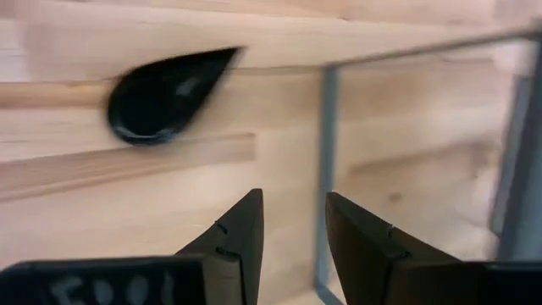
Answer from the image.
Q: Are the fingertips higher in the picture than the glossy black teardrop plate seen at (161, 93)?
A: Nope.
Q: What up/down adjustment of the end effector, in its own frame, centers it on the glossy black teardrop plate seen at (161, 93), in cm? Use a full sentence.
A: In gripper coordinates, the vertical correction needed to align with the glossy black teardrop plate seen at (161, 93) is 3.2 centimeters up.
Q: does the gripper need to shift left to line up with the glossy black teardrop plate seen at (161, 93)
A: Yep.
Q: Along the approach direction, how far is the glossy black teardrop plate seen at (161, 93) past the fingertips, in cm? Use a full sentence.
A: The forward distance from the fingertips along the approach axis to the glossy black teardrop plate seen at (161, 93) is 8.4 centimeters.
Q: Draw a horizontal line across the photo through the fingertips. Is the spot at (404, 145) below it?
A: Nope.
